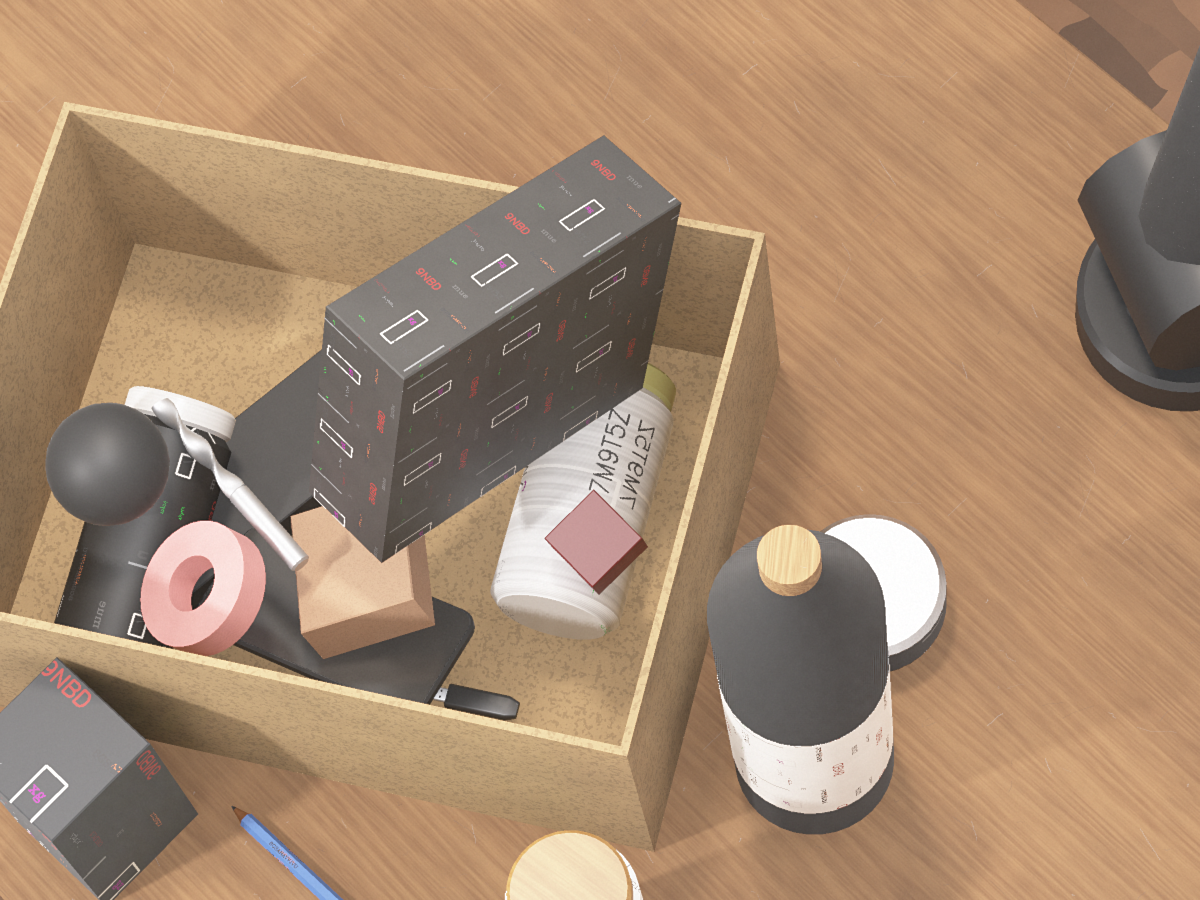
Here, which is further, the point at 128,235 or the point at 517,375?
the point at 128,235

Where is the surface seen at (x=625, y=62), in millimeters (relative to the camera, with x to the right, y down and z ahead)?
(15, -234, 2103)

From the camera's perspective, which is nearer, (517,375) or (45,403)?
(517,375)

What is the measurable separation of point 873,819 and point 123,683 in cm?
41.4

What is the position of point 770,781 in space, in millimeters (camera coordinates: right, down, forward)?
(90, 175, 1832)

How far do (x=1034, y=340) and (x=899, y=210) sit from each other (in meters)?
0.115

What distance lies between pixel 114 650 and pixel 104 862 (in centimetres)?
13.8

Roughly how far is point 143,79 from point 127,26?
0.130 ft

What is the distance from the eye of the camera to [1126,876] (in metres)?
1.878

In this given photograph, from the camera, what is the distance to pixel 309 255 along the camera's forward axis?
6.669ft

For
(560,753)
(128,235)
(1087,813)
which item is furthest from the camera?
(128,235)

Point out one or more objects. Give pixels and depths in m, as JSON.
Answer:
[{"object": "block", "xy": [596, 542], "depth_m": 1.861}, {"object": "ball", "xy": [107, 464], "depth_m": 1.852}]

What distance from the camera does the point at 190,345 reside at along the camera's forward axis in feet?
6.736

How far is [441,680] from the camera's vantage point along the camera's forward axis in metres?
1.902

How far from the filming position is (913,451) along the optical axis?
198.6 cm

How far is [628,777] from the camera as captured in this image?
1.787 metres

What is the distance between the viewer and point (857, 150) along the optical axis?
2.065 m

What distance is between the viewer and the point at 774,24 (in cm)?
210.3
